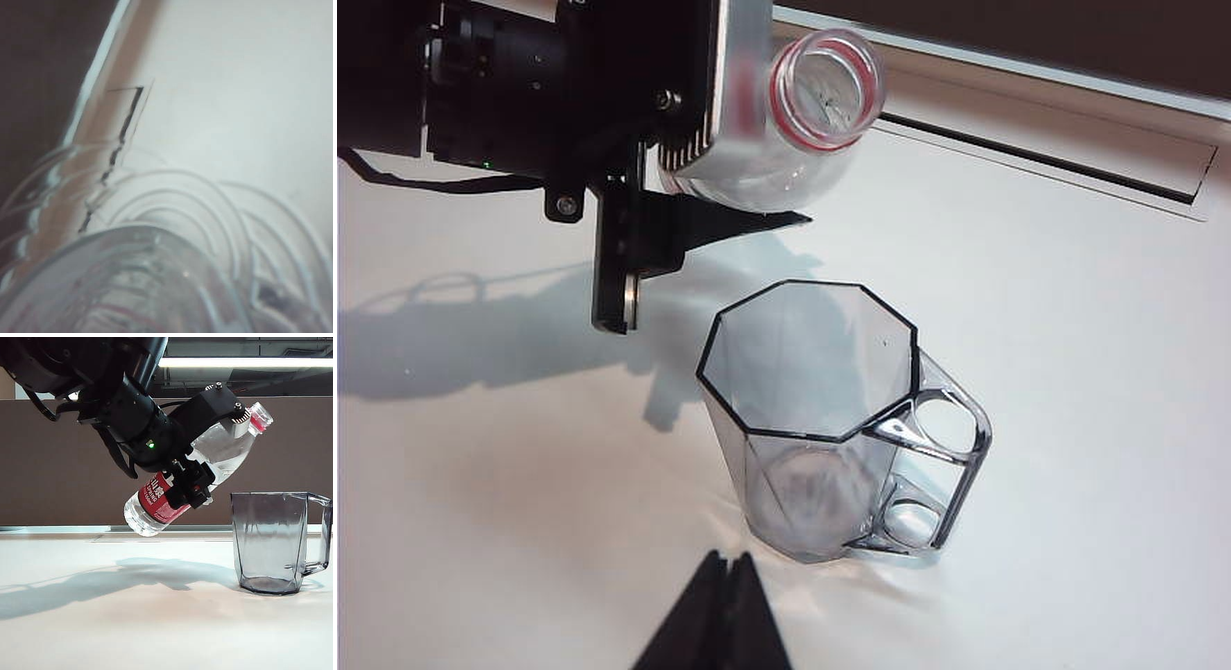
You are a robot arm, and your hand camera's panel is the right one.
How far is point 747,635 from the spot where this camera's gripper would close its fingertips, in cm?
1.6

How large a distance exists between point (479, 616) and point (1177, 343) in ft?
1.219

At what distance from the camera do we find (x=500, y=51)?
0.700 ft

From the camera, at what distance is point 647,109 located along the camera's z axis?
0.651ft

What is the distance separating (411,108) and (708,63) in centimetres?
10.7

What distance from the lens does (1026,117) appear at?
0.538 meters

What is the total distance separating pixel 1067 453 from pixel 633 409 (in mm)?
219

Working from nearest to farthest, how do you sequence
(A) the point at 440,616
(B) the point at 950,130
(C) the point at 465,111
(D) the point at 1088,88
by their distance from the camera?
1. (C) the point at 465,111
2. (A) the point at 440,616
3. (B) the point at 950,130
4. (D) the point at 1088,88

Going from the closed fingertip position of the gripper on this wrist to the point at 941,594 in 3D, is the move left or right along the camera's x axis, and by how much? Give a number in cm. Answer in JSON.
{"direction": "right", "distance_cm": 7.0}

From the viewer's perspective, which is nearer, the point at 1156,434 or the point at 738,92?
the point at 738,92

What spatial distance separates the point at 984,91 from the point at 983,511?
423 mm

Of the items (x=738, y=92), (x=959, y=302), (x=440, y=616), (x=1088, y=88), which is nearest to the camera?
(x=738, y=92)

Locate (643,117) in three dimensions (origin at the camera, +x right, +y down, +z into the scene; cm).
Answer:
(-4.7, -6.8, 20.1)

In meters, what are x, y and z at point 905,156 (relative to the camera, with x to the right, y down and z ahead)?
(0.091, -0.140, 0.505)

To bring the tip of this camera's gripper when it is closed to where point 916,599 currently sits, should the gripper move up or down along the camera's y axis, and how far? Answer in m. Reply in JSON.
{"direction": "down", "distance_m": 0.072}

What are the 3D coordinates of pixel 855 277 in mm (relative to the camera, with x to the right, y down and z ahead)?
(41, -35, 405)

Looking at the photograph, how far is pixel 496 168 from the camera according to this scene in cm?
23.1

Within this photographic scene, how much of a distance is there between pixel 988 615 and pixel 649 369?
21.0 centimetres

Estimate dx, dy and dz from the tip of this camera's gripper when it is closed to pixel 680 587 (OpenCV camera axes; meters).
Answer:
(-0.038, 0.070, 0.173)

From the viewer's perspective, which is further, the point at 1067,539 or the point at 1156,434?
the point at 1156,434

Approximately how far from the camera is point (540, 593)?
10.63 inches

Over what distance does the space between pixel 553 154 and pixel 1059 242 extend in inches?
12.78

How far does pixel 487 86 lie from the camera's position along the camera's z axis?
21.4 cm

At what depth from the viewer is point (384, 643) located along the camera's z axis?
10.14 inches

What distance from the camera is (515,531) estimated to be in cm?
29.1

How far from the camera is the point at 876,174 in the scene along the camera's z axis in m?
0.490

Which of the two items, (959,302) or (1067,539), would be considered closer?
(1067,539)
